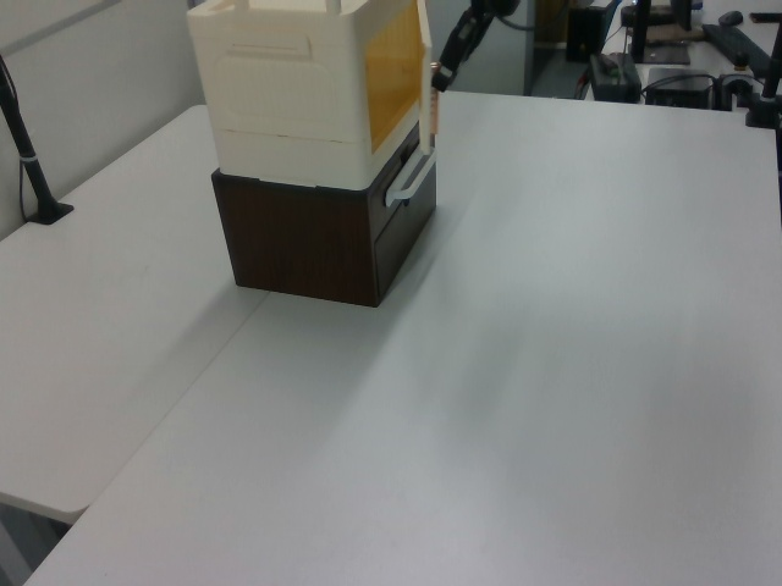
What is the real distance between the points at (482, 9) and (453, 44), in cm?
5.3
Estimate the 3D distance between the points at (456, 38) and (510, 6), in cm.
7.7
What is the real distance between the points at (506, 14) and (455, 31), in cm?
6.9
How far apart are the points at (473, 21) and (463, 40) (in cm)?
3.2
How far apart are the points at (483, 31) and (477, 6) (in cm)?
3.9
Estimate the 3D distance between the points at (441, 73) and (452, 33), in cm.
7.8
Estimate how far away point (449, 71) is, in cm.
98.7
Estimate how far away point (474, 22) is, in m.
0.930
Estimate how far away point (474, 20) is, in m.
0.930
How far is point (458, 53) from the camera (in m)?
0.937
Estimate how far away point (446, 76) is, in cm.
99.2
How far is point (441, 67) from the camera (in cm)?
98.8
